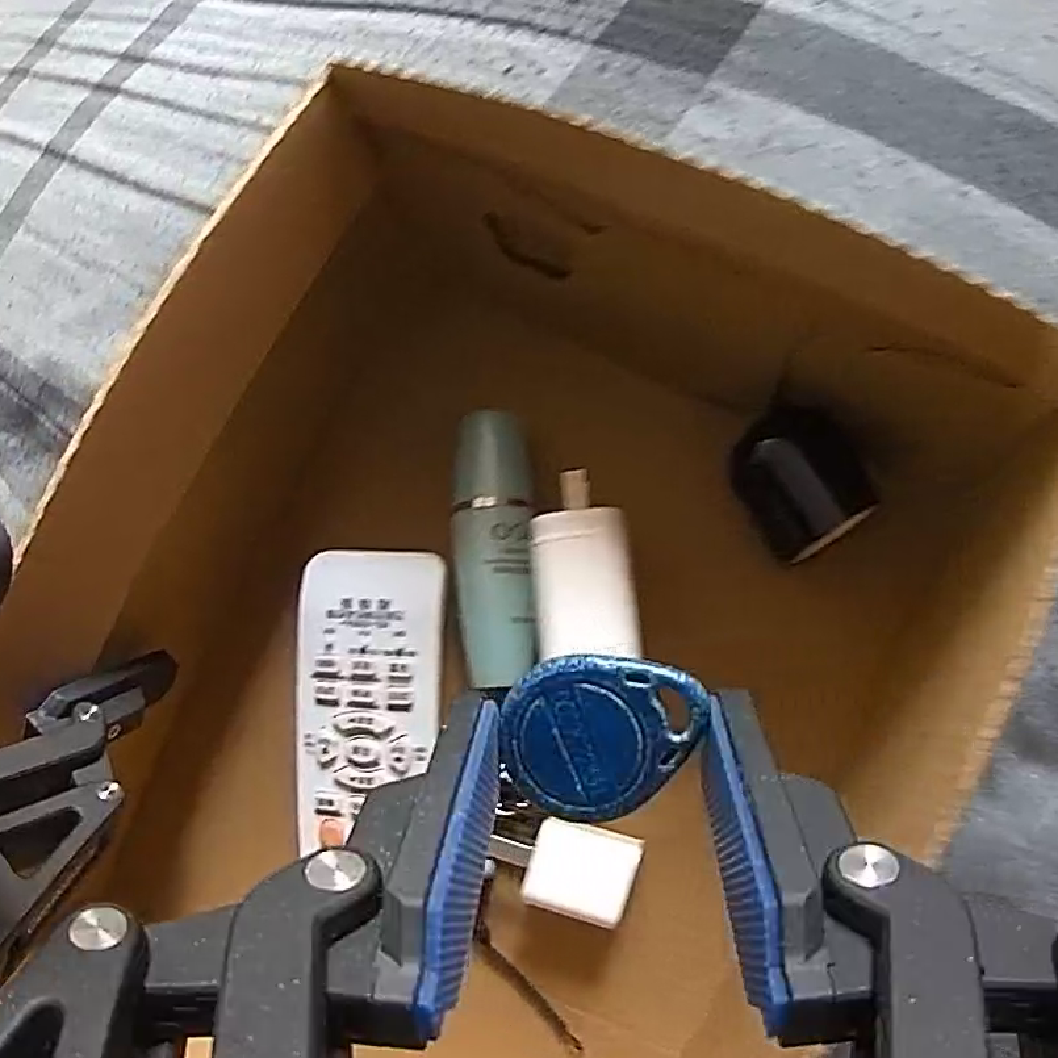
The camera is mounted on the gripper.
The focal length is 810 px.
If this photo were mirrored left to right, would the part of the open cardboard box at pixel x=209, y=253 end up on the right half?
Yes.

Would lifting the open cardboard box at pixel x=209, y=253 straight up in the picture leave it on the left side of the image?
Yes.

